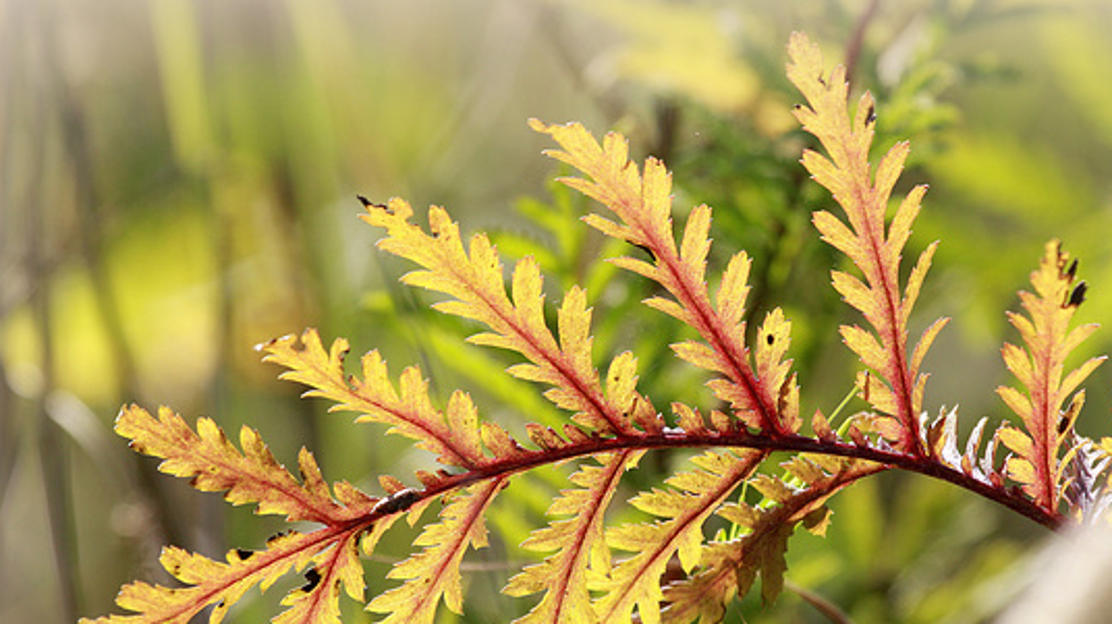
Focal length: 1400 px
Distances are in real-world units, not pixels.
Operator: How far is point <905, 380> located from point <575, 374>?
Robot: 3.2cm or so.
Operator: Please give distance of the yellow leaflet near <868, 241> from point <324, 378>.
Robot: They're about 5.3cm apart.
Operator: Point <575, 374> closer than 6cm to the lens?
Robot: no
Operator: quick q: the yellow leaflet near <868, 241> under 18cm from the cam?
Robot: yes
Operator: How far back from the lens is point <905, 380>?
Robot: Around 13.5cm.
Operator: At what distance from the camera does point <613, 600> appear?
Robot: Point <613, 600> sits about 13.1cm away.
